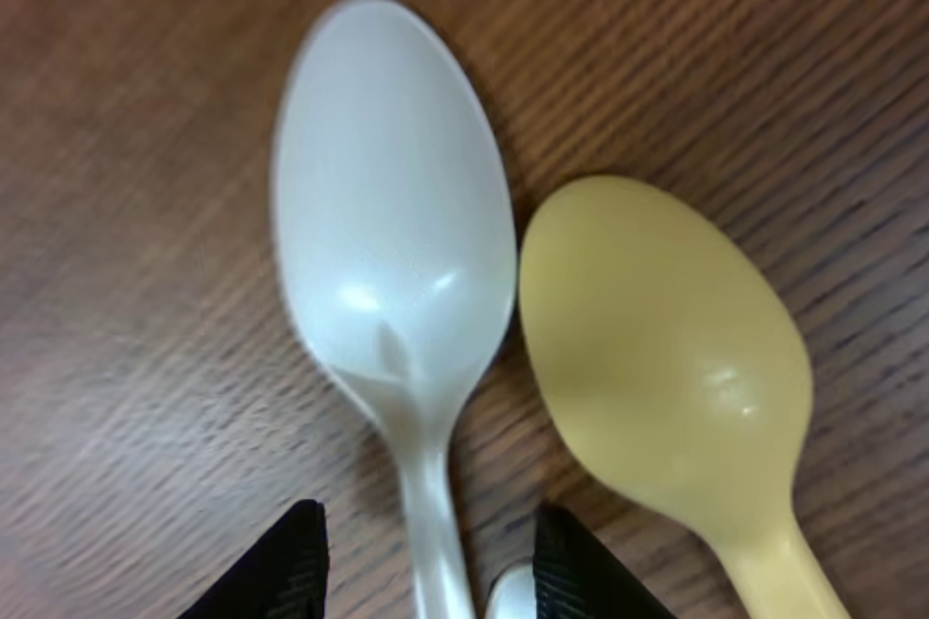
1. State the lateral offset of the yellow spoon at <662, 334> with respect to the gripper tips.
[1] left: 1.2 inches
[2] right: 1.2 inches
[2]
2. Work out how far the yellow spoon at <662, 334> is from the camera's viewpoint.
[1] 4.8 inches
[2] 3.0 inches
[2]
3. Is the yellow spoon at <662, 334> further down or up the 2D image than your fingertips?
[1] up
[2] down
[1]
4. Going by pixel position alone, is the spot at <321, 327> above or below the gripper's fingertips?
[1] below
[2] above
[2]
